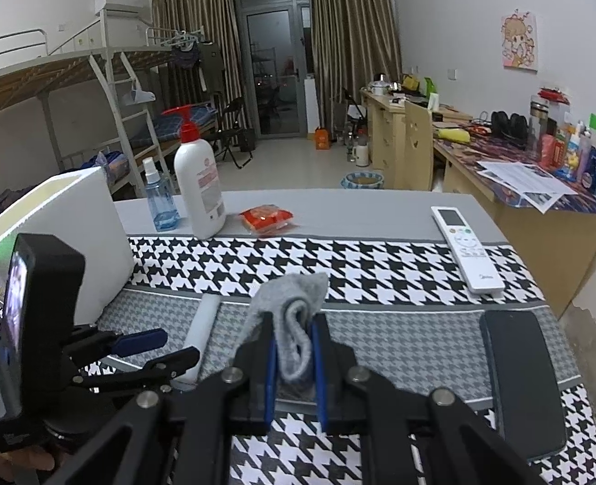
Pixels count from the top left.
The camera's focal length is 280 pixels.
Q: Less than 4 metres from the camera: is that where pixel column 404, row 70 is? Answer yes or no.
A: Yes
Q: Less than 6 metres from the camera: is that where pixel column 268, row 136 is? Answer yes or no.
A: Yes
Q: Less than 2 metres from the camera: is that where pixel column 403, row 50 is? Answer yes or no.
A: No
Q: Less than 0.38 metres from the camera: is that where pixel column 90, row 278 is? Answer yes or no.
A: Yes
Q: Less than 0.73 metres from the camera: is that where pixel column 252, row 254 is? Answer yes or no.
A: Yes
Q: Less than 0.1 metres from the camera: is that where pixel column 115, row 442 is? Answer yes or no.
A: Yes
